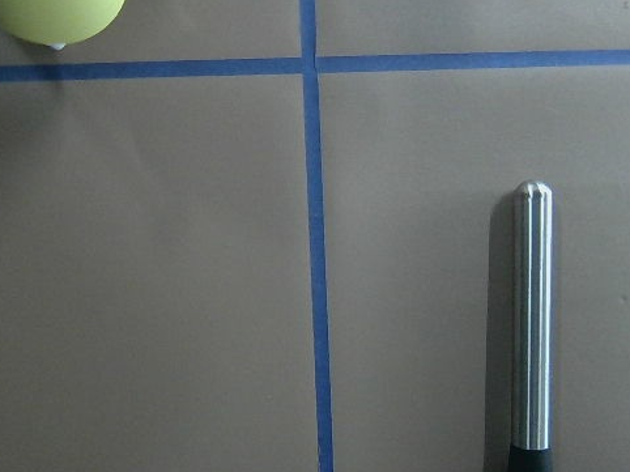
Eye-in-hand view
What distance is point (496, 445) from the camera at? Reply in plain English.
Depth: 41.0 centimetres.

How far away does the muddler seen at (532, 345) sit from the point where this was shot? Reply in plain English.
I'd say 39.3 centimetres.

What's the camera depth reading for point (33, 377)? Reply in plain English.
Close to 38.6 centimetres.

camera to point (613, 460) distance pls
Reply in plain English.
Close to 41.6 centimetres.

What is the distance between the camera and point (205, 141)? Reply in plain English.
It's 38.5 centimetres away.

